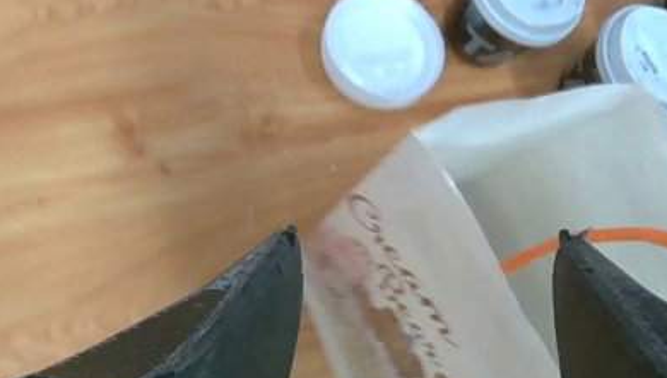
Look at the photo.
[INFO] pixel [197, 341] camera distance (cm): 9
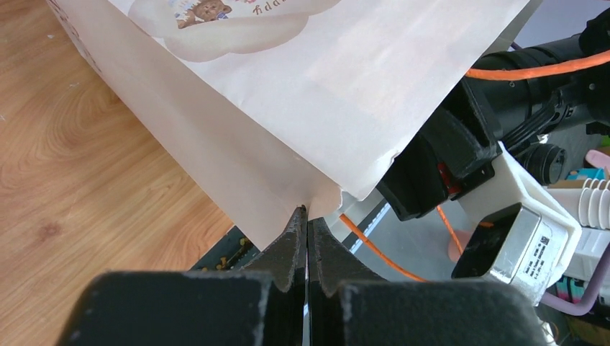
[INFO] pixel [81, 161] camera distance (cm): 27
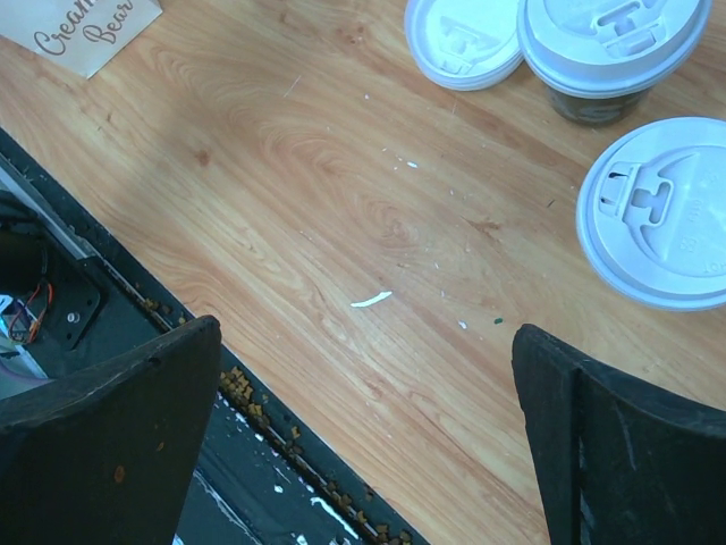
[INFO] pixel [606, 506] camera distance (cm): 8
